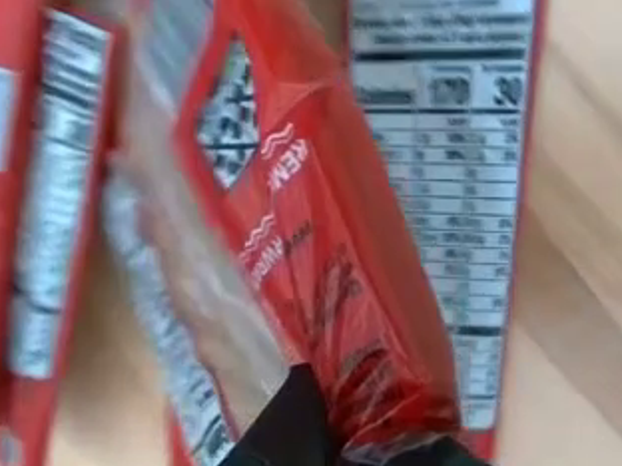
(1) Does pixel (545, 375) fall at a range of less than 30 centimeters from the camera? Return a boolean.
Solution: True
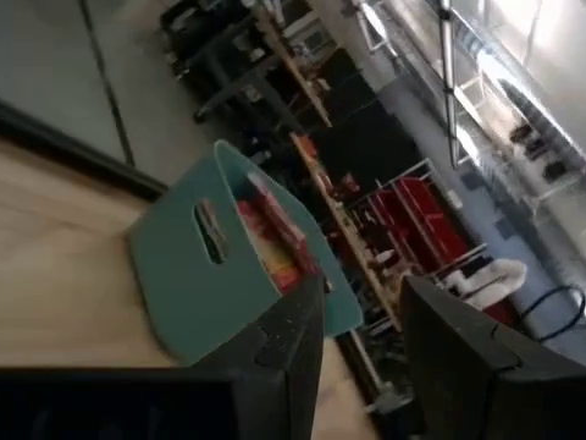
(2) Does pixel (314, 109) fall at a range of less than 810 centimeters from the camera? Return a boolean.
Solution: True
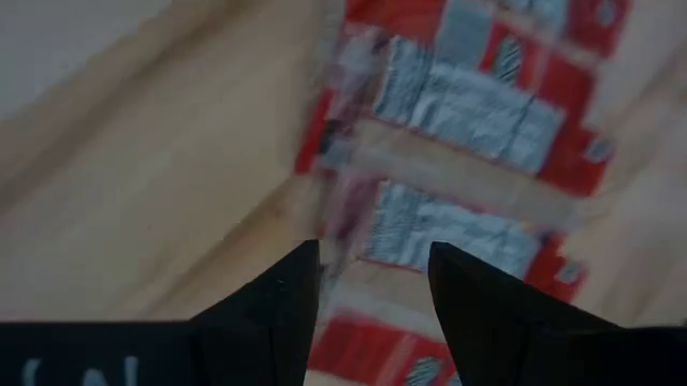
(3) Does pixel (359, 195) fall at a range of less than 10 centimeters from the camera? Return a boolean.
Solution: False
